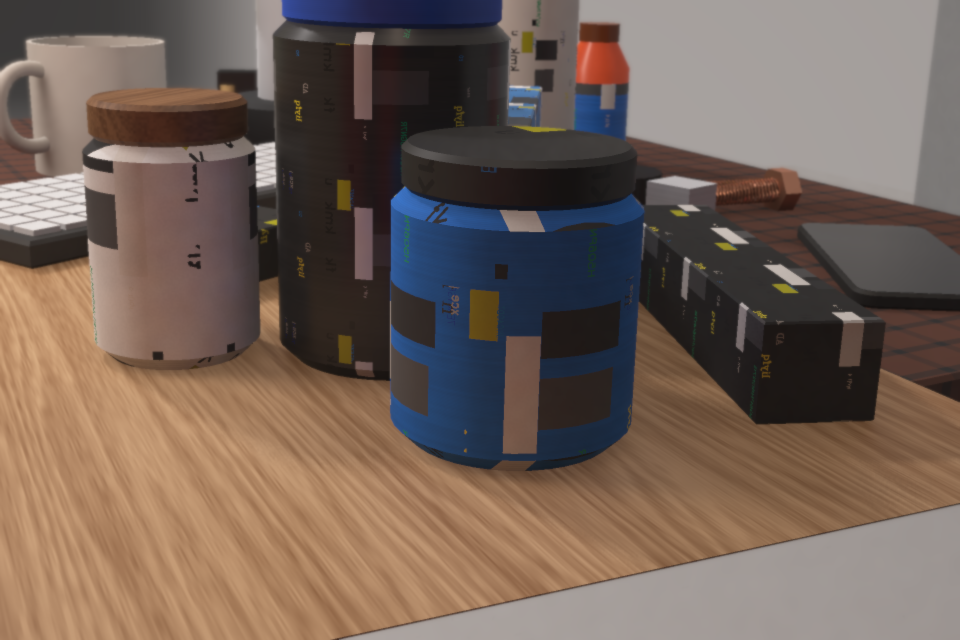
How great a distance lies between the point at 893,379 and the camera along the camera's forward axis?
0.492 metres

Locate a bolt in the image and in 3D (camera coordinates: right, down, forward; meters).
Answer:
(764, 190), at (0.178, -0.081, 0.793)

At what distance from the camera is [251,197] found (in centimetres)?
48.3

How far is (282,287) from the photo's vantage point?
1.597 feet

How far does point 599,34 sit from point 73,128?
374 millimetres

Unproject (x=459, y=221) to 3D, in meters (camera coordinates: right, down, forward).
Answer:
(-0.006, -0.029, 0.375)

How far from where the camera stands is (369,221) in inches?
17.82

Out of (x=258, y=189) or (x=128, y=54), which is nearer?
(x=258, y=189)

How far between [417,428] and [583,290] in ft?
0.231

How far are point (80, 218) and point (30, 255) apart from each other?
0.045m

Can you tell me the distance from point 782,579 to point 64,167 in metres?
1.787

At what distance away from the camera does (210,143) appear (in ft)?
1.518

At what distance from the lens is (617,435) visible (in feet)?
1.337

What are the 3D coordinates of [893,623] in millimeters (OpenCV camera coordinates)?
(711, 522, 2178)

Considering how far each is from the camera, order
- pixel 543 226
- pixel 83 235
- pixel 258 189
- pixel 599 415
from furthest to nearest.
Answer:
pixel 258 189
pixel 83 235
pixel 599 415
pixel 543 226

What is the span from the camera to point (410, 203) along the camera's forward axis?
391 mm

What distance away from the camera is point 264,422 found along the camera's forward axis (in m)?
0.433
